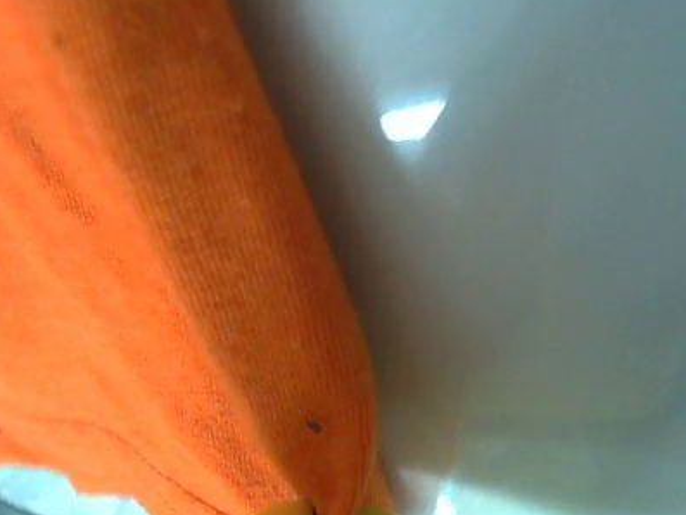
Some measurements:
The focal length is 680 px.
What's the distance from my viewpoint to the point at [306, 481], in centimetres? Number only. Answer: 9.4
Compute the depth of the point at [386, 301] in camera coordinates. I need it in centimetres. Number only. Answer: 9.5
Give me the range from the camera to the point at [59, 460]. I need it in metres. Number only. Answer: 0.169
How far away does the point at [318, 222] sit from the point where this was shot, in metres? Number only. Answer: 0.091
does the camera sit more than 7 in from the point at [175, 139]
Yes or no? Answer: no
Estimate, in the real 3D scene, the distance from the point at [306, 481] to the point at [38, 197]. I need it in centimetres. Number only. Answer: 6.2
